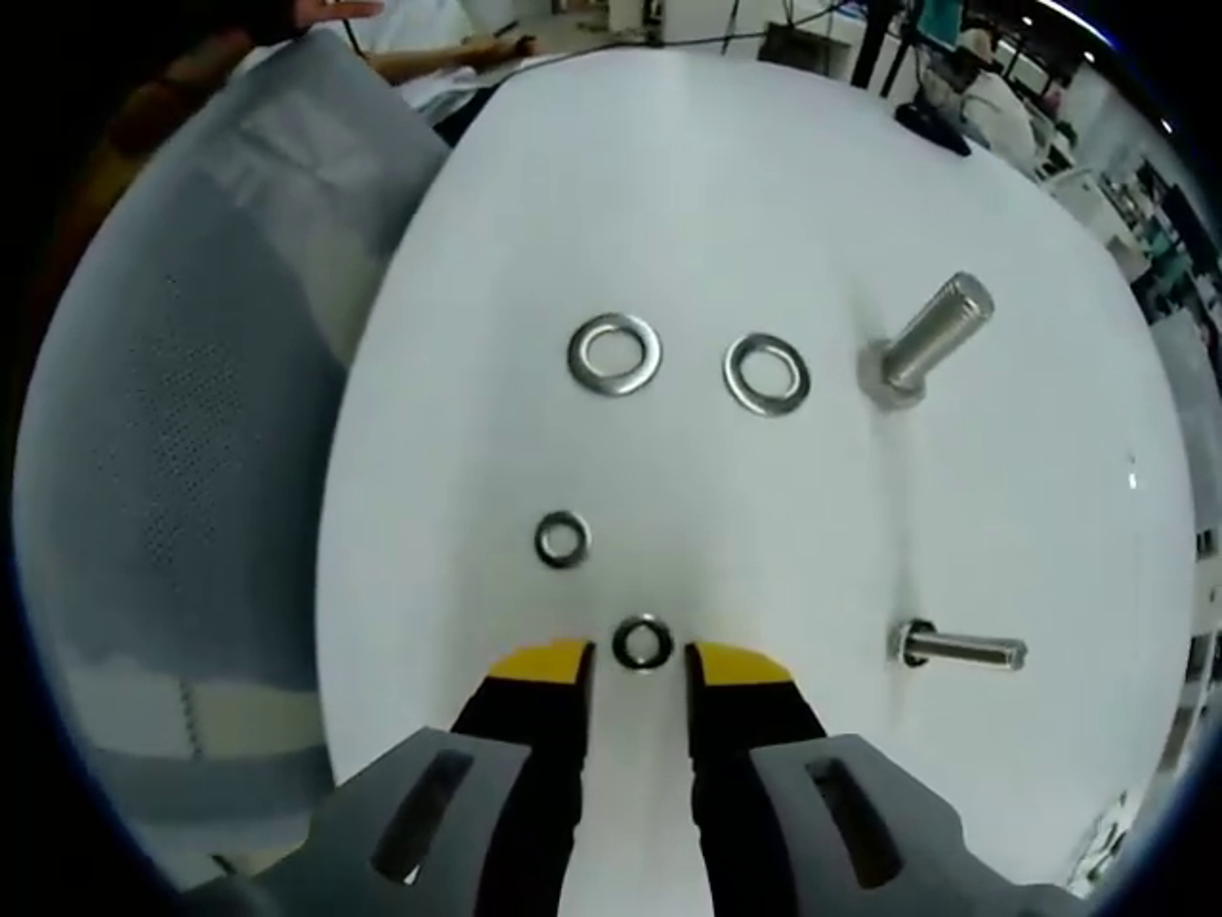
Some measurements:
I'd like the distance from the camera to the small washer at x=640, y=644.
The depth is 12.3 centimetres.
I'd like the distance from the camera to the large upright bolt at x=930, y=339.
The depth is 10.6 centimetres.
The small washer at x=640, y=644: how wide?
Looks like 2.0 centimetres.
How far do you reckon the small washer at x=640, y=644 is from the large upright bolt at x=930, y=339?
It's about 14.5 centimetres.
